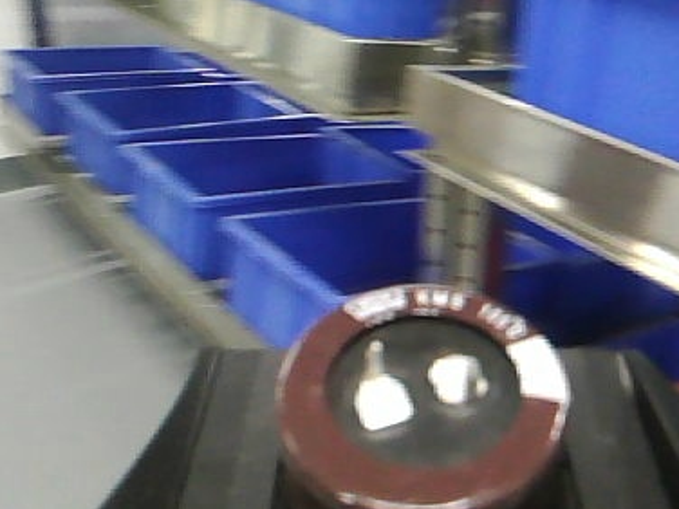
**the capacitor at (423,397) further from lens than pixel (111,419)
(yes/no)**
No.

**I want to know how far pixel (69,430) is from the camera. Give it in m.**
1.991 metres from the camera.

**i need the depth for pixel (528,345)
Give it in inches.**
Looks like 4.0 inches.

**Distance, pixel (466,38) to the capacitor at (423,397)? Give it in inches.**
42.7 inches or so.

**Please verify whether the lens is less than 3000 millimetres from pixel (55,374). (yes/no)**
Yes.

